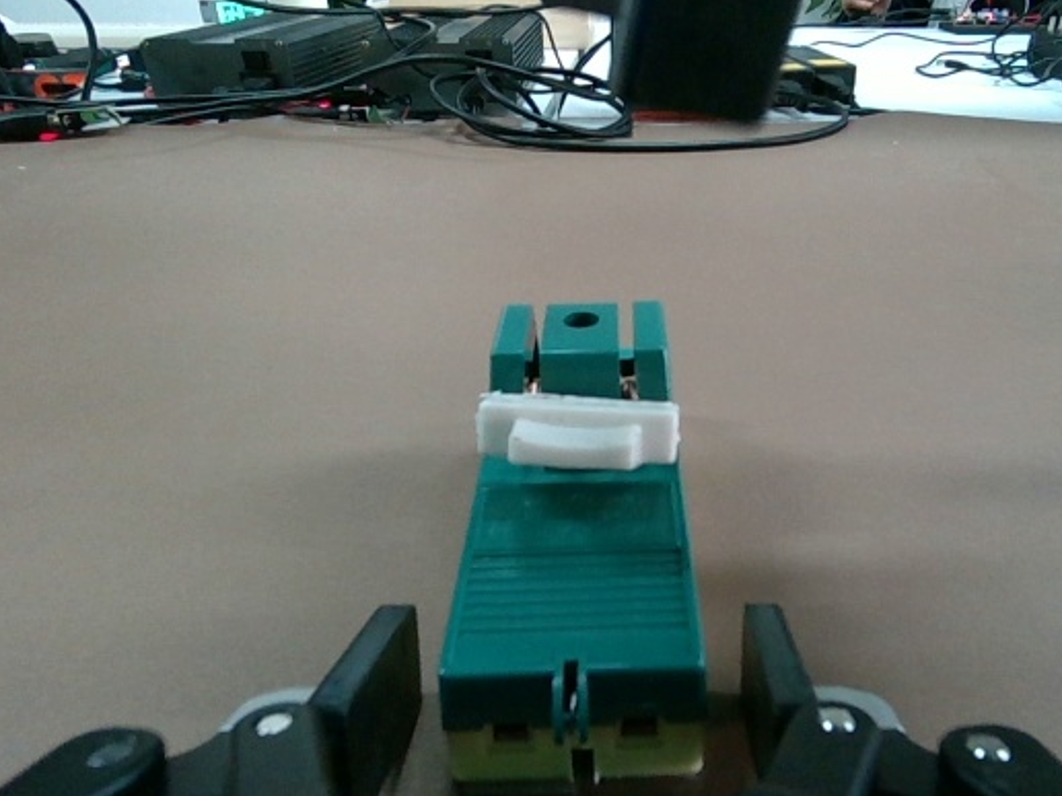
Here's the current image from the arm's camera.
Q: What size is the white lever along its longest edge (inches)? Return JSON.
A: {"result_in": 1.5}
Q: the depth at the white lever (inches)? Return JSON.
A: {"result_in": 5.8}
